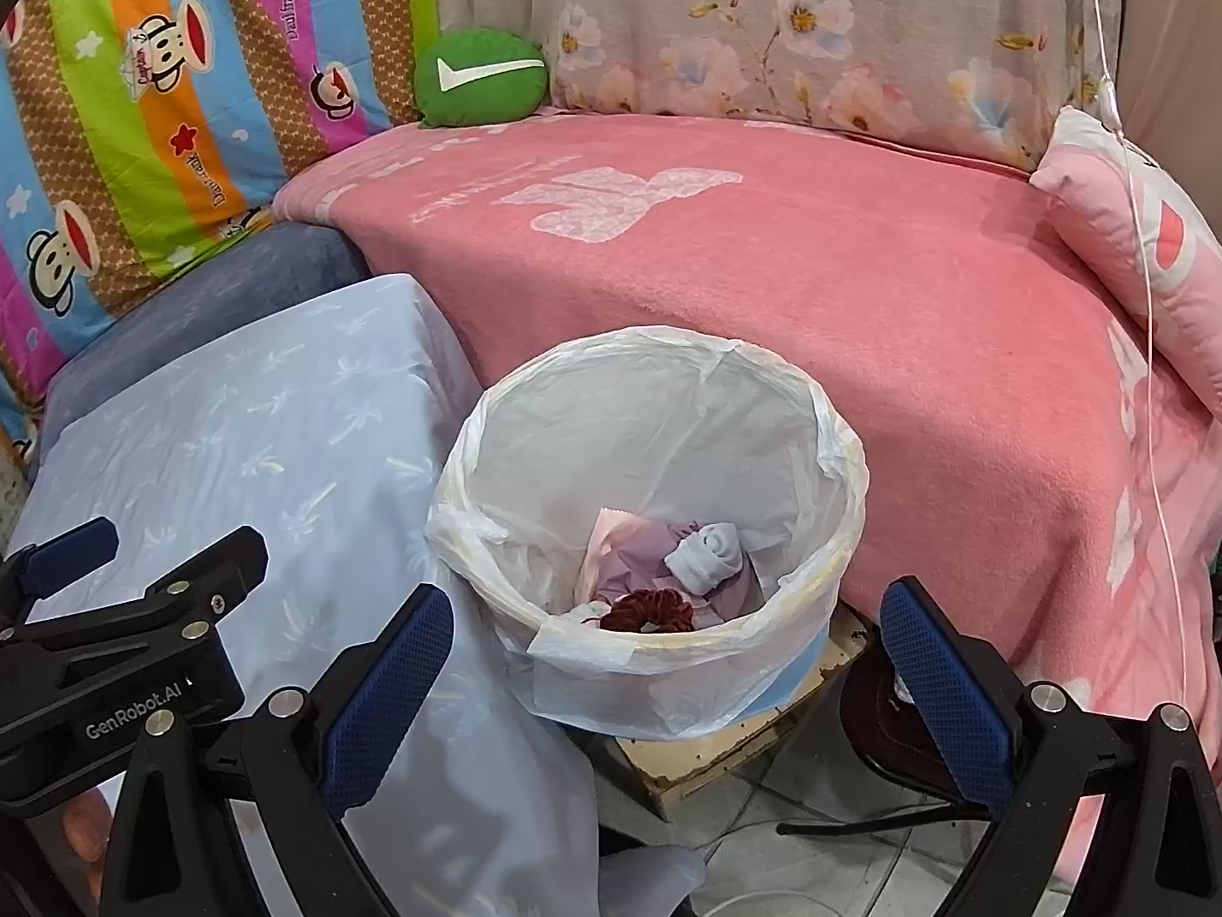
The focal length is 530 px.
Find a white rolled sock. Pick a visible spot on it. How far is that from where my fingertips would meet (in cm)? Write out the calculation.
Where the fingertips would meet: at (674, 590), depth ~ 12.9 cm
White rolled sock: at (705, 554), depth ~ 43.8 cm
Forward = object depth - fingertip depth = 43.8 - 12.9 = 30.9 cm
Right of the fingertips ~ 2.9 cm
Down from the fingertips ~ 5.6 cm
Total distance = sqrt(forward**2 + right**2 + down**2) = sqrt(30.9**2 + 2.9**2 + 5.6**2) = 31.5 cm
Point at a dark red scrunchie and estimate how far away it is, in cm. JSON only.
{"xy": [649, 610], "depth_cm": 40.0}
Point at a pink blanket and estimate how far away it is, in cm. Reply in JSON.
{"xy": [838, 297], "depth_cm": 38.7}
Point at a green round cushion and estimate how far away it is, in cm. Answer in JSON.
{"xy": [478, 79], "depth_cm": 102.5}
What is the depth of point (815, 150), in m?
0.717
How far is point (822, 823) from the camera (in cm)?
71.4
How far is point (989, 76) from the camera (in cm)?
58.0
